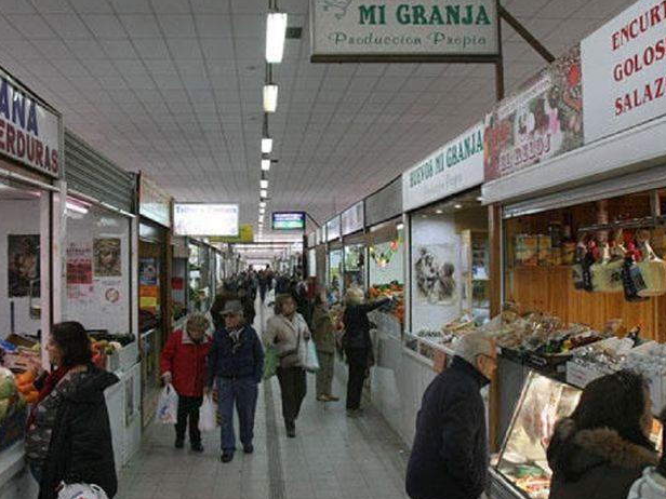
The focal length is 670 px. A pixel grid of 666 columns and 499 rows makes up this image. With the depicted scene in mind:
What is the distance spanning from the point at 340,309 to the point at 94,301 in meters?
5.36

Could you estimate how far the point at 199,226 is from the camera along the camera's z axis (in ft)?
45.3

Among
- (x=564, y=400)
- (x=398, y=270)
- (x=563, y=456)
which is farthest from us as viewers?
(x=398, y=270)

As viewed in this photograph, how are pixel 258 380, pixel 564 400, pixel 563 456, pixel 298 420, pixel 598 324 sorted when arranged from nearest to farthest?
pixel 563 456 < pixel 564 400 < pixel 598 324 < pixel 258 380 < pixel 298 420

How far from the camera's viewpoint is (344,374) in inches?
447

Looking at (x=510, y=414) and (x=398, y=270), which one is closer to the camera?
(x=510, y=414)

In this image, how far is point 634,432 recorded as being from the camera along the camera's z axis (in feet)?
7.77

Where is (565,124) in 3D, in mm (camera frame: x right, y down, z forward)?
(1146, -617, 3384)

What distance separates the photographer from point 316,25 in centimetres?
416

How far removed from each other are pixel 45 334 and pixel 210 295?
15.1 m

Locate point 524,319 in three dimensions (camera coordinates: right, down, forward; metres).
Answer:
(1.20, 0.44, 4.30)

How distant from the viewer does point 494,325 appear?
4.34 m

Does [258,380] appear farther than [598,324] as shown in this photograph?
Yes

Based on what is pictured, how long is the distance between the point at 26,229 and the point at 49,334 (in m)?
4.39

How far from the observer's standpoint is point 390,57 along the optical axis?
13.5ft

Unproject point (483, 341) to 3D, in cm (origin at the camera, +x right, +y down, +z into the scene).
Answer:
(73, 45, 331)

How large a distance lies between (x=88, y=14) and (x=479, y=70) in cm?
509

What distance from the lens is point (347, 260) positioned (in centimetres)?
1517

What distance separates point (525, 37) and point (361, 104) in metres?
6.41

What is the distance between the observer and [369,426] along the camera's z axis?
7.83 meters

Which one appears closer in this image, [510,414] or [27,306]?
[510,414]

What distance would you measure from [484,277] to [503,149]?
407cm

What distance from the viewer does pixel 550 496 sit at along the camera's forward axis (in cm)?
251
